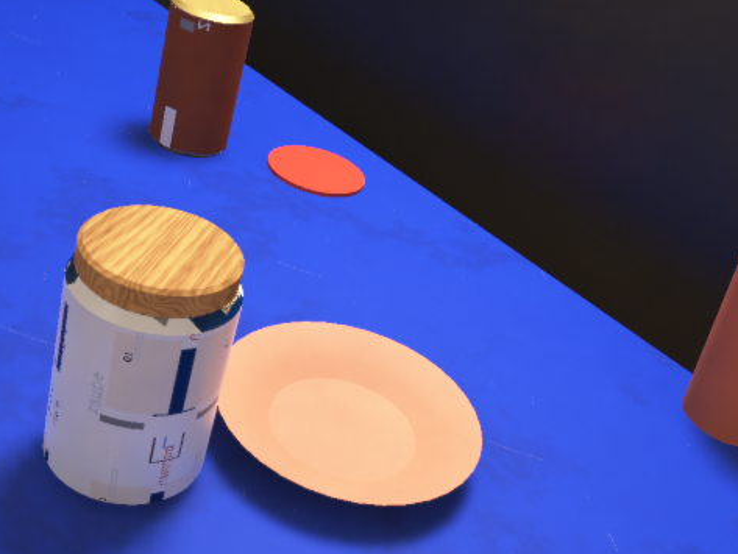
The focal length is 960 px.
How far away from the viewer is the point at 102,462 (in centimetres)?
44.2

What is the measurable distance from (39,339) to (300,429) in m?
0.159

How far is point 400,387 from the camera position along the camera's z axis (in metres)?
0.590

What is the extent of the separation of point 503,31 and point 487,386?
42.1 centimetres

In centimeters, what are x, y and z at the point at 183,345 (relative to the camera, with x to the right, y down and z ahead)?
(-8.0, 3.0, 41.3)

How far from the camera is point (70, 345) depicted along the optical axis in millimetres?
422

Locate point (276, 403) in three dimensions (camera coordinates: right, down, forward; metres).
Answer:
(-0.053, 0.073, 0.554)

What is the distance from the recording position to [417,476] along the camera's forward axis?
52.5cm

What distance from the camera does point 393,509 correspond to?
0.512 m

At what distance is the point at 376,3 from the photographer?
1026 millimetres

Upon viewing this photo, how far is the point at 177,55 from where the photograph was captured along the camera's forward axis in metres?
0.756

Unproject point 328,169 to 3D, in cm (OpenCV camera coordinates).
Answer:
(-3.6, -9.4, 84.4)

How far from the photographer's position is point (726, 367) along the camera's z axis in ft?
2.081

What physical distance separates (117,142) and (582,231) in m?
0.425

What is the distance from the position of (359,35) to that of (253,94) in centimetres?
16.4

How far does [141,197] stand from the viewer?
28.36 inches
